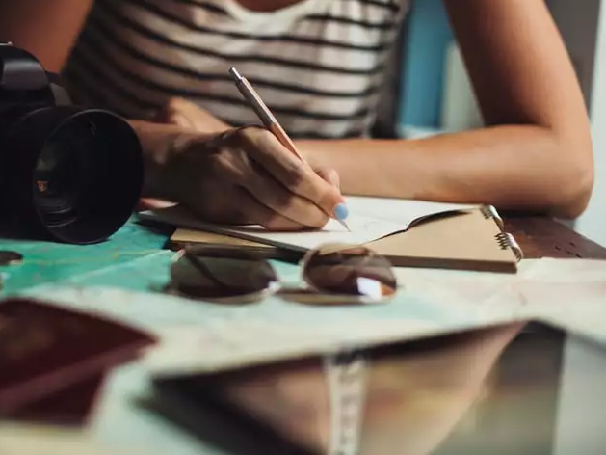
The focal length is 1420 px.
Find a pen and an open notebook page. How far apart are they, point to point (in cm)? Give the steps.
Pen: pixel (269, 119), depth ~ 83.6 cm
Open notebook page: pixel (333, 231), depth ~ 83.9 cm
Offset in the image plane ~ 7.7 cm
Depth offset = 83.9 - 83.6 = 0.3 cm
Straight-line distance = sqrt(offset in the image plane**2 + depth offset**2) = sqrt(7.7**2 + 0.3**2) = 7.7 cm
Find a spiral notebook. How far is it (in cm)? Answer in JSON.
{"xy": [421, 241], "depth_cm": 82.1}
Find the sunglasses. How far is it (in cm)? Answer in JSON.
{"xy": [264, 280], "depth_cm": 73.2}
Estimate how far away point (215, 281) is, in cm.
73.1
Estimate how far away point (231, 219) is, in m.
0.856
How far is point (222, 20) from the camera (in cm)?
108.4
